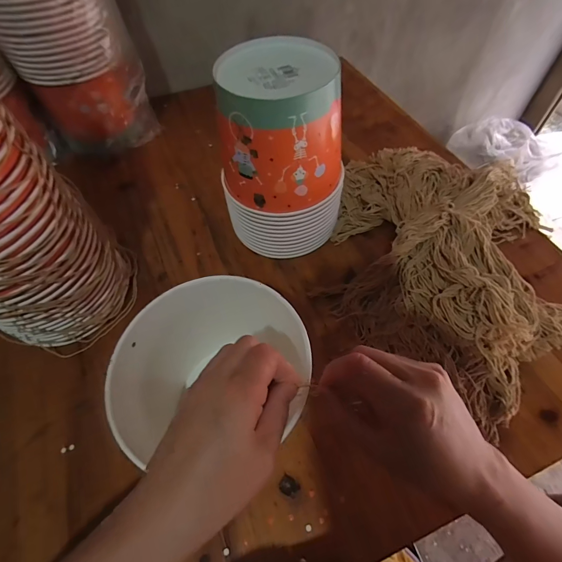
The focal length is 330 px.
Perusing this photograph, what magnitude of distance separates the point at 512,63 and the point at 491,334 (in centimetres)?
115.5

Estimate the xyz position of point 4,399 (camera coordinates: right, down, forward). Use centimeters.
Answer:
(-32.9, 14.1, 39.0)

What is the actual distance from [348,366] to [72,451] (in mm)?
333

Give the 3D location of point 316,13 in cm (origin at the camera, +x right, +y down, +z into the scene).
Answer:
(7.7, -58.3, 71.3)

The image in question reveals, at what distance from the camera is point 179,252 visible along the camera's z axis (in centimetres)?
49.4

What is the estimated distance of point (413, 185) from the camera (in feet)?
1.491

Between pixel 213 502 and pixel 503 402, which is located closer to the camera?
pixel 213 502

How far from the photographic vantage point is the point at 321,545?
1.016ft

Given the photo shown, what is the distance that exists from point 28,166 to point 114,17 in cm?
36.1

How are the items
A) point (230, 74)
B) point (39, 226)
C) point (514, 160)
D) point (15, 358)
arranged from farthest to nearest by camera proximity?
point (514, 160) > point (15, 358) > point (230, 74) > point (39, 226)

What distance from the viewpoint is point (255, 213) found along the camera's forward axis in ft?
1.381

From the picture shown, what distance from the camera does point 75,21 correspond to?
44.9 cm

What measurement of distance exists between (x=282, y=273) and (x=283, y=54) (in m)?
0.262

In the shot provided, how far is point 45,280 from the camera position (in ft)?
1.099

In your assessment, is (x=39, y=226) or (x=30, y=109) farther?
(x=30, y=109)

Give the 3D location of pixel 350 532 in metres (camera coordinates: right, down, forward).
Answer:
(0.066, 0.240, 0.313)

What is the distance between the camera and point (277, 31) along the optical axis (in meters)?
0.721

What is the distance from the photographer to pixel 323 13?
0.717 meters

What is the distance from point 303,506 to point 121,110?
0.642m

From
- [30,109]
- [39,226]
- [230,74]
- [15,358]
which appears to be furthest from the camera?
[30,109]

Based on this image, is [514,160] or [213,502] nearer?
[213,502]

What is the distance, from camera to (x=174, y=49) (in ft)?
2.218

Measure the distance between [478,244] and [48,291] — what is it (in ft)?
1.614
